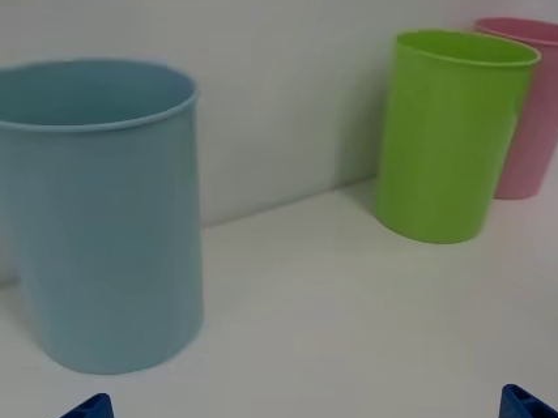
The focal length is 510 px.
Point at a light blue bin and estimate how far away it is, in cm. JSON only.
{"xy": [105, 230], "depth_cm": 35.2}
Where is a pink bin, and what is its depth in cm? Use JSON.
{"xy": [542, 122], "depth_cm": 68.6}
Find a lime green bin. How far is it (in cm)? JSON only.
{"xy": [444, 140], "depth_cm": 57.0}
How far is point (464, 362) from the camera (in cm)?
47.5
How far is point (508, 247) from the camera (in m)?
0.649
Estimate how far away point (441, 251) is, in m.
0.631
